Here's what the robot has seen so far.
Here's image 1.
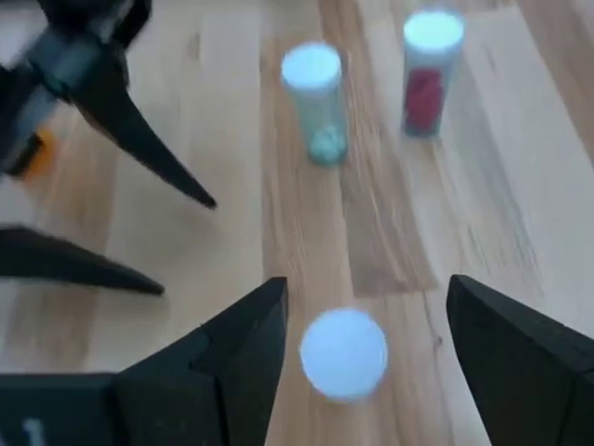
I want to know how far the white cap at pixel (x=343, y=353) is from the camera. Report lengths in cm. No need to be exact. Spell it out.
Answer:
Twelve centimetres.
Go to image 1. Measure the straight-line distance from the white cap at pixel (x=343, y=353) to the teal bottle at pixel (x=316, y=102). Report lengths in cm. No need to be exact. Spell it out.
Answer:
Eleven centimetres.
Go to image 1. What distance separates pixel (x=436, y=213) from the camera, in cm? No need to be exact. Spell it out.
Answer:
Twenty centimetres.
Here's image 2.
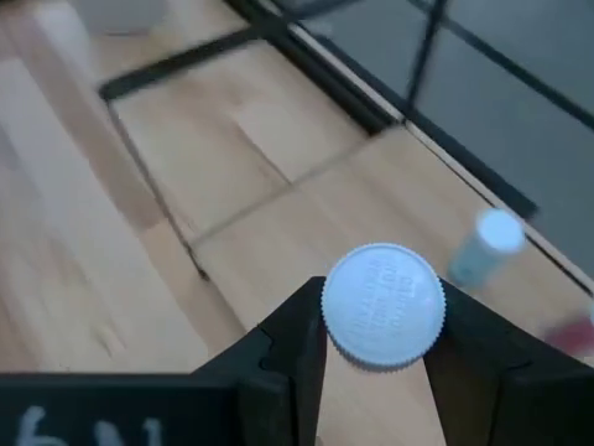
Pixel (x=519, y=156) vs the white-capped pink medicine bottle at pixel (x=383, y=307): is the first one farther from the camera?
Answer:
Yes.
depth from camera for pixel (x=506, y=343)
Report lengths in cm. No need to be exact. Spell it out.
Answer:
Six centimetres.
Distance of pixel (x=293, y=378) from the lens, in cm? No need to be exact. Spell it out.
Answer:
Seven centimetres.
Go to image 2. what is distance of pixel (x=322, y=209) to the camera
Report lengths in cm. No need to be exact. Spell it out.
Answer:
Twenty-nine centimetres.
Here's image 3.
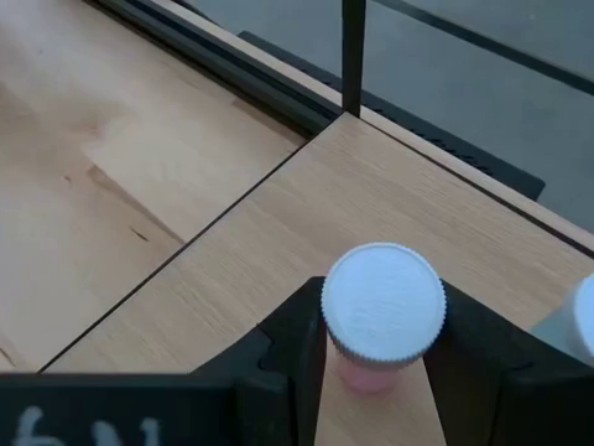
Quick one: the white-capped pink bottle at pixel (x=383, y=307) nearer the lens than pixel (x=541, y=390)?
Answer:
No.
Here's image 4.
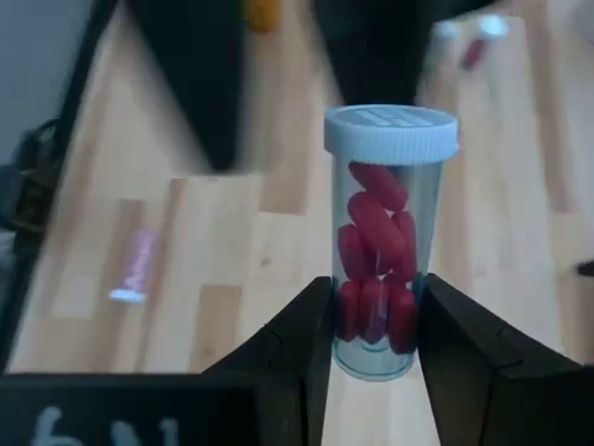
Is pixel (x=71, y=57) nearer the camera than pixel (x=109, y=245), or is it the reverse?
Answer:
Pixel (x=109, y=245).
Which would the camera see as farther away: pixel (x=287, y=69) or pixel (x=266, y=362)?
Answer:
Pixel (x=287, y=69).
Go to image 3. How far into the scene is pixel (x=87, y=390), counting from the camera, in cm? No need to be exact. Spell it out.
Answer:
Four centimetres.
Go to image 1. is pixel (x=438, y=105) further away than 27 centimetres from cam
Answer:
No.
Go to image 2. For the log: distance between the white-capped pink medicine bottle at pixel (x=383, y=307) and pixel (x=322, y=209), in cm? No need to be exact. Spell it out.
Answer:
Twenty-one centimetres.
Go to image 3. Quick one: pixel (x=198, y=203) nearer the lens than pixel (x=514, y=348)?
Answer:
No.
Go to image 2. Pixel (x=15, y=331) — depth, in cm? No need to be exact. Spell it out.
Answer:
Thirty centimetres.
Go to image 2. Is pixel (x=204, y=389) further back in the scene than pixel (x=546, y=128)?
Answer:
No.
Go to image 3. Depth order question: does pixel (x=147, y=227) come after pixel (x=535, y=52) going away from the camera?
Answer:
No.
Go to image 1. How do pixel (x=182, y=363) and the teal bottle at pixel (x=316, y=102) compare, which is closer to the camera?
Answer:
Pixel (x=182, y=363).
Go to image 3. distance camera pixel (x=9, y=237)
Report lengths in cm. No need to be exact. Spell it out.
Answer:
Twenty-three centimetres.
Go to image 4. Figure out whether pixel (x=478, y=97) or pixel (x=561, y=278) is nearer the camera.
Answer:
Pixel (x=561, y=278).
